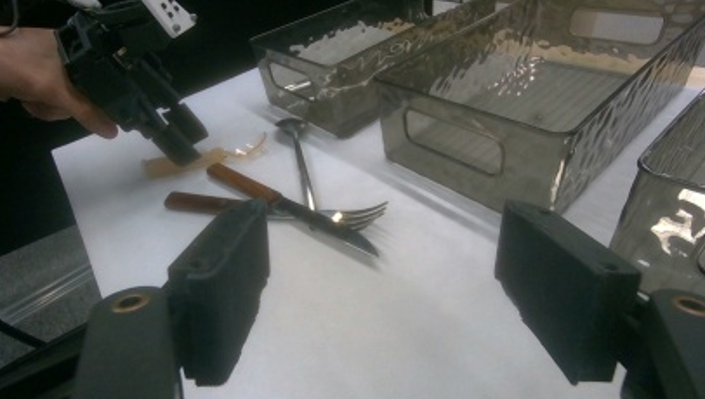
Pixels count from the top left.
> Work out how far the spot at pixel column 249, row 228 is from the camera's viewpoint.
3.3 in
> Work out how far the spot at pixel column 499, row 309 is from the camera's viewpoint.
8.4 in
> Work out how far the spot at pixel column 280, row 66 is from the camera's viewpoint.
15.4 in
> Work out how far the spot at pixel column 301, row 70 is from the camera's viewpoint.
14.3 in
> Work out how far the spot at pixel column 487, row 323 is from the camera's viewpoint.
8.2 in
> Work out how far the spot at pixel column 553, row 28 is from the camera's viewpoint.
16.4 in
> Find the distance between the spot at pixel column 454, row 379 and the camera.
7.5 in
